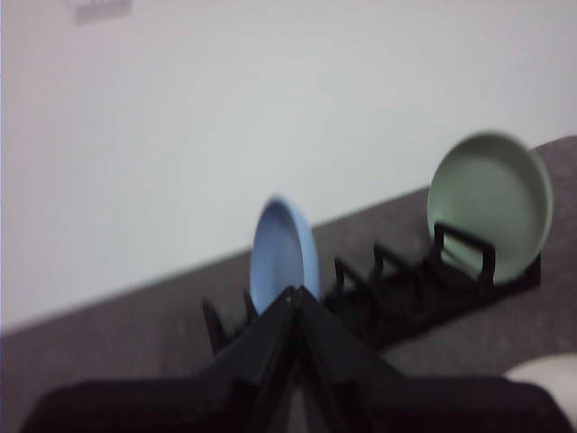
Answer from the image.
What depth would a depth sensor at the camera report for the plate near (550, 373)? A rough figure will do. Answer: 37 cm
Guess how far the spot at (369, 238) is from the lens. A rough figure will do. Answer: 73 cm
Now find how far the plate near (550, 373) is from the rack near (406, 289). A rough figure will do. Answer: 20 cm
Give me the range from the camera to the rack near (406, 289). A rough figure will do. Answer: 55 cm
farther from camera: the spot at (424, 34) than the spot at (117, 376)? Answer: Yes
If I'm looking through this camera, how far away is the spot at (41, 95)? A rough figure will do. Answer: 62 cm
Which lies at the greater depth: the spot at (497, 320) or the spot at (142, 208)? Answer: The spot at (142, 208)
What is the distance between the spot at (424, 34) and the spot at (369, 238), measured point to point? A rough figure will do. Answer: 43 cm
